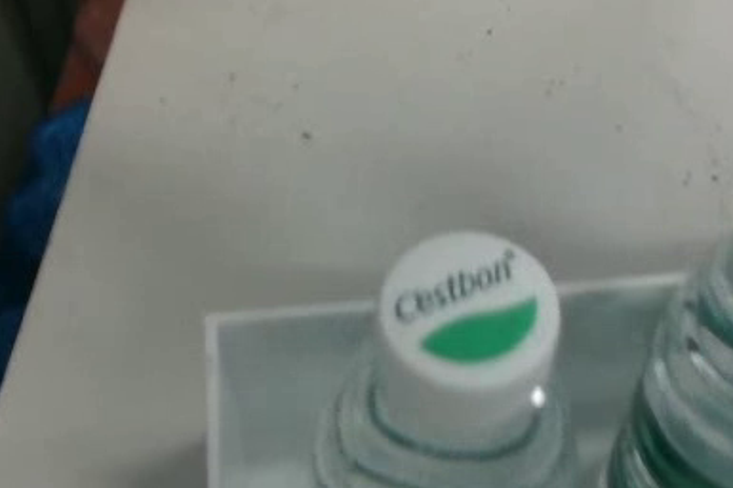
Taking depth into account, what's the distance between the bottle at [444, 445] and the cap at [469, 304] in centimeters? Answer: I get 3.3 cm.
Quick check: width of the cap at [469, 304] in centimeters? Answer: Somewhere near 3.6 cm.
